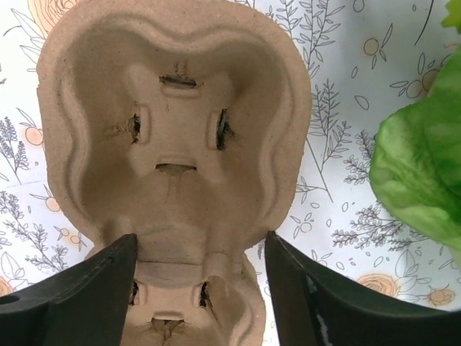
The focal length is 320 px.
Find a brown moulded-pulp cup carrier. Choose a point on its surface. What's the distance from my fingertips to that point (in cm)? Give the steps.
Where the fingertips would meet: at (200, 240), depth ~ 14.9 cm
Brown moulded-pulp cup carrier: at (176, 102), depth ~ 16.1 cm
Ahead = object depth - fingertip depth = 16.1 - 14.9 = 1.2 cm
Right of the fingertips ~ -1.2 cm
Down from the fingertips ~ -6.8 cm
Straight-line distance = sqrt(ahead**2 + right**2 + down**2) = sqrt(1.2**2 + (-1.2)**2 + (-6.8)**2) = 7.0 cm
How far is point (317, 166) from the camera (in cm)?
20.4
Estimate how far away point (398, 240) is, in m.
0.23
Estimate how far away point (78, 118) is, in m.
0.12
